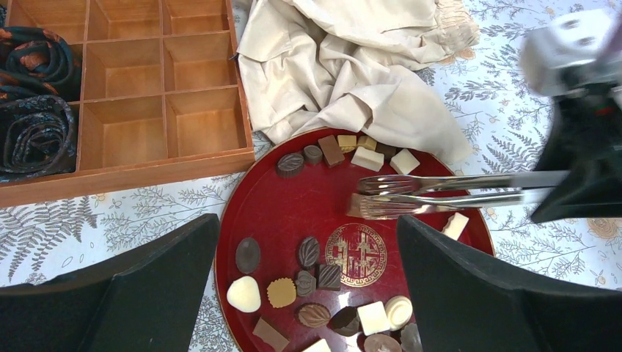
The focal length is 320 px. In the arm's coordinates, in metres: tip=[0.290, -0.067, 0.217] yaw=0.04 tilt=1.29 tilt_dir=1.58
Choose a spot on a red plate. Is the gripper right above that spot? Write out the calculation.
Red plate: pixel (282, 210)
Spot straight below the gripper: (291, 273)
Error right in the image ≈ -0.013 m
Error up in the image ≈ 0.069 m
Image right, in the arm's axes = (cos(yaw), sin(yaw)) = (cos(0.04), sin(0.04)) = (0.999, 0.040)
Image up, in the arm's axes = (-sin(yaw), cos(yaw)) = (-0.040, 0.999)
Move = error right · image right + error up · image up = -0.013 · (0.999, 0.040) + 0.069 · (-0.040, 0.999) = (-0.016, 0.068) m
New position = tip + move = (0.290, -0.067) + (-0.016, 0.068) = (0.274, 0.001) m
Length of the move = √((-0.016)² + 0.068²) = 0.070 m
Lined up (within 0.02 m)? 0.070 ≥ 0.02, so no
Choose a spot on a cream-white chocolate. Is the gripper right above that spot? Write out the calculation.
Cream-white chocolate: pixel (398, 307)
Spot straight below the gripper: (291, 273)
Error right in the image ≈ 0.110 m
Error up in the image ≈ -0.034 m
Image right, in the arm's axes = (cos(yaw), sin(yaw)) = (cos(0.04), sin(0.04)) = (0.999, 0.040)
Image up, in the arm's axes = (-sin(yaw), cos(yaw)) = (-0.040, 0.999)
Move = error right · image right + error up · image up = 0.110 · (0.999, 0.040) + (-0.034) · (-0.040, 0.999) = (0.111, -0.030) m
New position = tip + move = (0.290, -0.067) + (0.111, -0.030) = (0.401, -0.097) m
Length of the move = √(0.111² + (-0.030)²) = 0.115 m
Lined up (within 0.02 m)? 0.115 ≥ 0.02, so no
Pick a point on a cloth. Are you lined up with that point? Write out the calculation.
Cloth: pixel (39, 64)
Spot straight below the gripper: (291, 273)
Error right in the image ≈ -0.269 m
Error up in the image ≈ 0.197 m
Image right, in the arm's axes = (cos(yaw), sin(yaw)) = (cos(0.04), sin(0.04)) = (0.999, 0.040)
Image up, in the arm's axes = (-sin(yaw), cos(yaw)) = (-0.040, 0.999)
Move = error right · image right + error up · image up = -0.269 · (0.999, 0.040) + 0.197 · (-0.040, 0.999) = (-0.277, 0.186) m
New position = tip + move = (0.290, -0.067) + (-0.277, 0.186) = (0.013, 0.119) m
Length of the move = √((-0.277)² + 0.186²) = 0.334 m
Lined up (within 0.02 m)? 0.334 ≥ 0.02, so no
